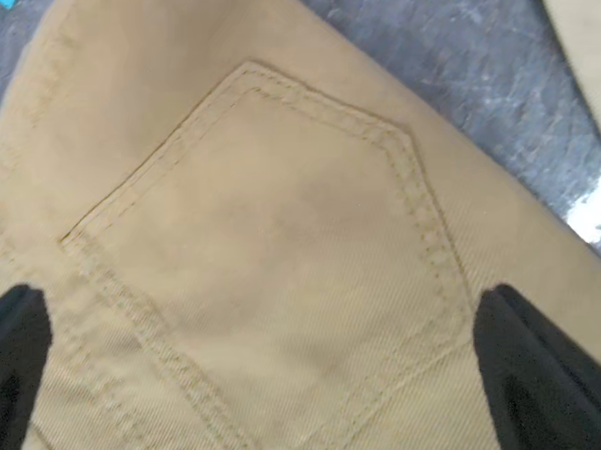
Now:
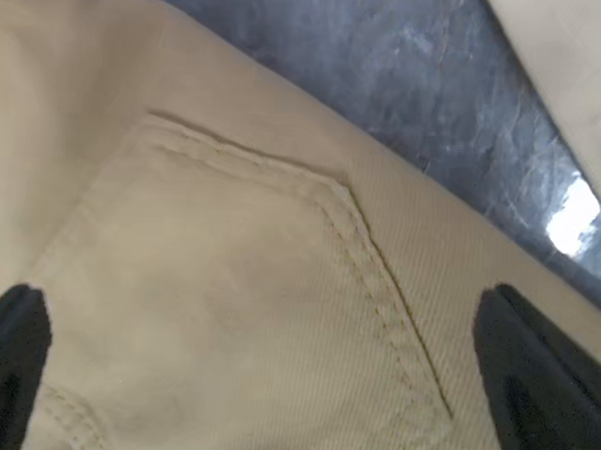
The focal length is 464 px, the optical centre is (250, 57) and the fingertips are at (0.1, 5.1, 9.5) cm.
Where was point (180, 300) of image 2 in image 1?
[252, 218]
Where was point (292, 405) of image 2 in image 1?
[339, 312]
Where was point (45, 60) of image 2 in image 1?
[176, 5]
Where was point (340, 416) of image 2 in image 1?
[380, 324]
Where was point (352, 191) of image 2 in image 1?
[413, 140]
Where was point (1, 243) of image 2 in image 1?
[109, 153]
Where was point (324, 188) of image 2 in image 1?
[390, 136]
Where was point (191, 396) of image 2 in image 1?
[251, 300]
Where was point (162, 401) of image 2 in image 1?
[224, 304]
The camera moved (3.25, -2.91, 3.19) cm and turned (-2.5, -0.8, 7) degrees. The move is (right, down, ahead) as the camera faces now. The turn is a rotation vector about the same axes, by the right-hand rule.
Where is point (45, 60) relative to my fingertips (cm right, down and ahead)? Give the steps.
Match in image 1: (176, 5)
Lens distortion: small
With the camera's turn undone = (176, 5) rotated by (2.5, 0.8, -7) degrees = (175, -6)
Disparity in x = 175 - 45 = 130 px
Pixels from centre = 175 - 250 = -75 px
Depth = (focal length * move right - pixels from centre * move ahead) / disparity = (464 * 3.25 - (-75) * 3.19) / 130 = (1508 - (-239.25)) / 130 = 1747.25 / 130 = 13.4 cm
Right of the camera = (x - centre x) * depth / focal length = (45 - 250) * 13.4 / 464 = -5.9 cm
Down from the camera = (y - centre y) * depth / focal length = (60 - 57) * 13.4 / 464 = 0.1 cm
Offset = (right, down, depth) - fingertips = (-5.9, 0.1, 13.4) - (0.1, 5.1, 9.5) = (-6.0, -5.0, 3.9) cm
Between the fingers? no
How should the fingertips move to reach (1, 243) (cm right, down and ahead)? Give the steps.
Match in image 1: (109, 153)
Lens distortion: small
With the camera's turn undone = (109, 153) rotated by (2.5, 0.8, -7) degrees = (129, 148)
Disparity in x = 129 - 1 = 128 px
Pixels from centre = 129 - 250 = -121 px
Depth = (focal length * move right - pixels from centre * move ahead) / disparity = (464 * 3.25 - (-121) * 3.19) / 128 = (1508 - (-385.99)) / 128 = 1893.99 / 128 = 14.8 cm
Right of the camera: about -8.0 cm
Down from the camera: about 5.6 cm
Offset = (right, down, depth) - fingertips = (-8.0, 5.6, 14.8) - (0.1, 5.1, 9.5) = (-8.1, 0.5, 5.3) cm
Between the fingers? no
